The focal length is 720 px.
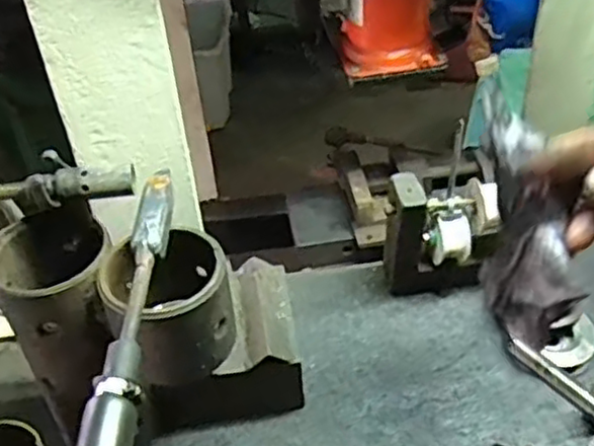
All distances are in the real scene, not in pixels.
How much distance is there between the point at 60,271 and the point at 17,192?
0.250ft

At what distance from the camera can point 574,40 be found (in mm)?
1115

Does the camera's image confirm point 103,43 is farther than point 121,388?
Yes

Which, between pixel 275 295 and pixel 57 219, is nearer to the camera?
pixel 57 219

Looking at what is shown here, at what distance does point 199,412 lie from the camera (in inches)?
25.15

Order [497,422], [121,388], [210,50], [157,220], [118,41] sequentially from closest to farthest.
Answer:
[121,388]
[157,220]
[497,422]
[118,41]
[210,50]

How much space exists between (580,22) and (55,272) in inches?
34.94

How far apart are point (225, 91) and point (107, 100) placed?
5.631 feet

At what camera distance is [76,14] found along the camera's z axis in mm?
690

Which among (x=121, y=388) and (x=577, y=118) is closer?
(x=121, y=388)

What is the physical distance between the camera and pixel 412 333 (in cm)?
72.7

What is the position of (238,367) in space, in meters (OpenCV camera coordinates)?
(-0.051, 0.126, 0.625)

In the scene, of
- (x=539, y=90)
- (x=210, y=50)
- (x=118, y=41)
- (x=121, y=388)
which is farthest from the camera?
(x=210, y=50)

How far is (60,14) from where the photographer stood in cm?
68.8

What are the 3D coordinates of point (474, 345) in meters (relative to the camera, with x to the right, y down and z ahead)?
(0.174, 0.120, 0.710)

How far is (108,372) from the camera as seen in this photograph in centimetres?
42.0

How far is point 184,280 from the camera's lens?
0.533m

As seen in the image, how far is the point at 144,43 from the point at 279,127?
2076 mm

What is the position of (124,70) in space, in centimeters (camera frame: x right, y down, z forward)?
(-17.8, -15.8, 73.7)

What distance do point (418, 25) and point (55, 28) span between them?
425 millimetres

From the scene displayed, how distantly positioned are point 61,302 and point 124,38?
0.322 m

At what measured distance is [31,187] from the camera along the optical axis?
0.522m

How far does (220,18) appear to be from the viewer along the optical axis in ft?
7.810
